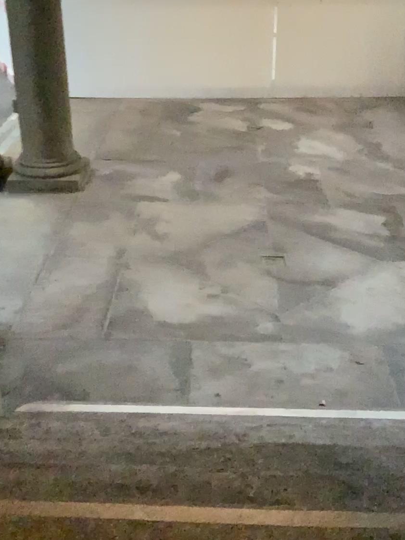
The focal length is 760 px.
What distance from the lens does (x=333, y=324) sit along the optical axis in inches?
168

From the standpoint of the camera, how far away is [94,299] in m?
4.52

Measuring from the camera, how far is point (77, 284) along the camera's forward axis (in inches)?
184

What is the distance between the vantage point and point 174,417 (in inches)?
126

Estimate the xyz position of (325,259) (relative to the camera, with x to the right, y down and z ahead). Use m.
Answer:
(0.79, -0.07, 4.93)

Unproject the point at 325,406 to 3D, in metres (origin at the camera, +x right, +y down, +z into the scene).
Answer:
(0.56, 0.62, 3.51)

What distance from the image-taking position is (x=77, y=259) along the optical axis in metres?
4.95

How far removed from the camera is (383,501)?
2153 mm

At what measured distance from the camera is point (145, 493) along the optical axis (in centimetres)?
216

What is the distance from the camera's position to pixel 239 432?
2.95m

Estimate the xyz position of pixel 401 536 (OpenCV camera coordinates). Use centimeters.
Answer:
(48, 64, 189)

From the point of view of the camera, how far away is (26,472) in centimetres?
231
